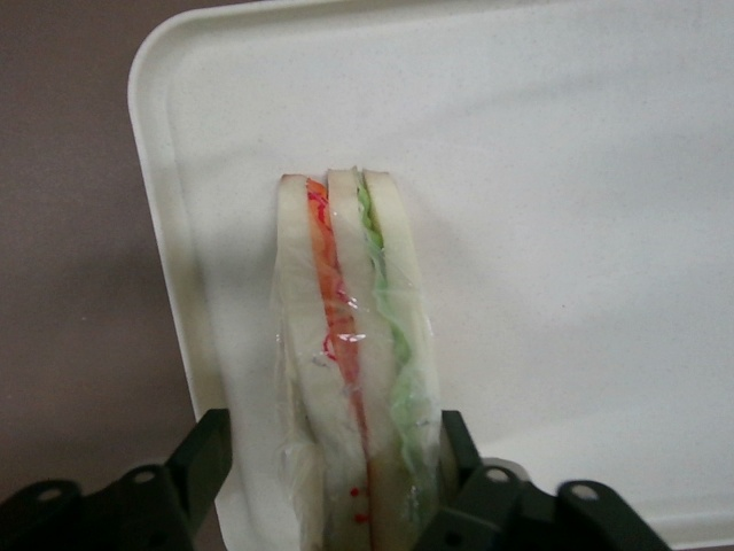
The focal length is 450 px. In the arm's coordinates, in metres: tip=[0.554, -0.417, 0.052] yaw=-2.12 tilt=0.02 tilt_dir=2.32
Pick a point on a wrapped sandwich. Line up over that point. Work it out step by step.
Wrapped sandwich: at (354, 366)
Going straight down, the gripper lands at: (337, 424)
Offset right in the image ≈ 0.007 m
Offset up in the image ≈ 0.030 m
Image right, in the arm's axes = (cos(yaw), sin(yaw)) = (cos(-2.12), sin(-2.12)) = (-0.522, -0.853)
Image up, in the arm's axes = (-sin(yaw), cos(yaw)) = (0.853, -0.522)
Move = offset right × image right + offset up × image up = 0.007 × (-0.522, -0.853) + 0.030 × (0.853, -0.522) = (0.022, -0.022) m
Target = tip + move = (0.554, -0.417) + (0.022, -0.022) = (0.576, -0.439) m
Length of the move = √(0.022² + (-0.022)²) = 0.031 m
Lined up before moving (within 0.02 m)? 0.031 ≥ 0.02, so no
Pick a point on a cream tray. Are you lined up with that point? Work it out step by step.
Cream tray: at (572, 230)
Going straight down, the gripper lands at: (337, 424)
Offset right in the image ≈ 0.103 m
Offset up in the image ≈ 0.067 m
Image right, in the arm's axes = (cos(yaw), sin(yaw)) = (cos(-2.12), sin(-2.12)) = (-0.522, -0.853)
Image up, in the arm's axes = (-sin(yaw), cos(yaw)) = (0.853, -0.522)
Move = offset right × image right + offset up × image up = 0.103 × (-0.522, -0.853) + 0.067 × (0.853, -0.522) = (0.003, -0.123) m
Target = tip + move = (0.554, -0.417) + (0.003, -0.123) = (0.557, -0.540) m
Length of the move = √(0.003² + (-0.123)²) = 0.123 m
Lined up (within 0.02 m)? 0.123 ≥ 0.02, so no
